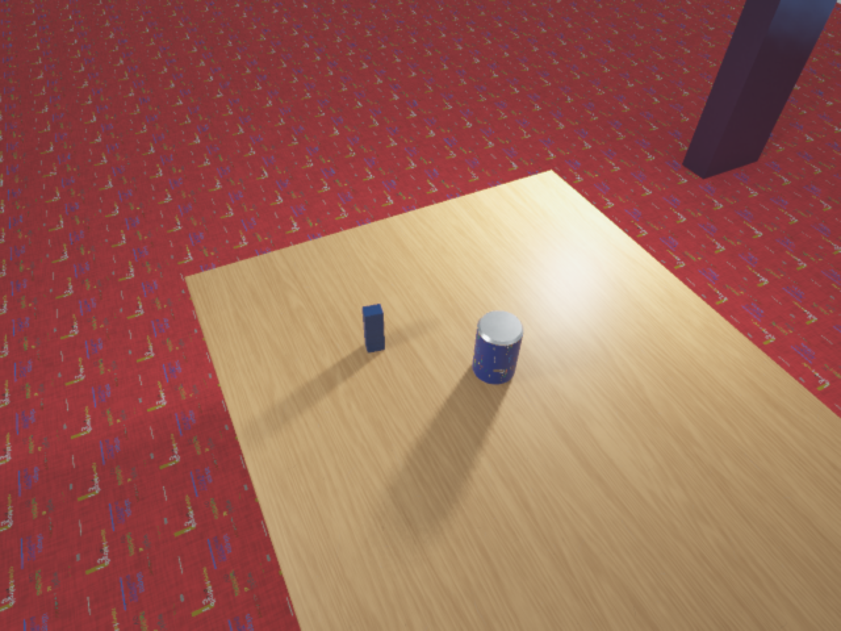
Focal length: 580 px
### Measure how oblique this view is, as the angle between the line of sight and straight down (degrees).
43 deg

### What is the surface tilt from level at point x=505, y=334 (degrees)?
1 deg

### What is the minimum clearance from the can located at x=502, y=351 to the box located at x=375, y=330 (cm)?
15 centimeters

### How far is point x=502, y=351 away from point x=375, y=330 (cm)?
22 centimeters

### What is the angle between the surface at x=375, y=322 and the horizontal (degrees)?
90 deg

